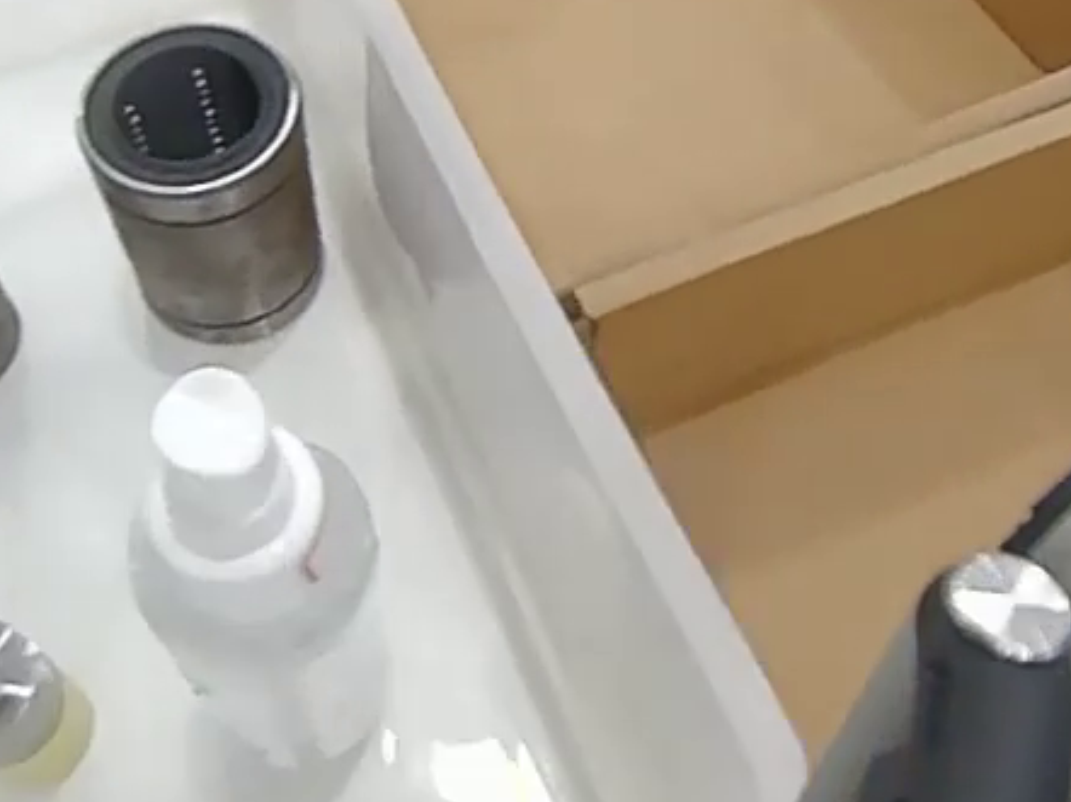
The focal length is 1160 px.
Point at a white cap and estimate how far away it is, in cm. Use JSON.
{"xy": [226, 468], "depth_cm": 14.7}
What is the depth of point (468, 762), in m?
0.26
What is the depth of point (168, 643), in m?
0.18
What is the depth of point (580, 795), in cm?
25.0
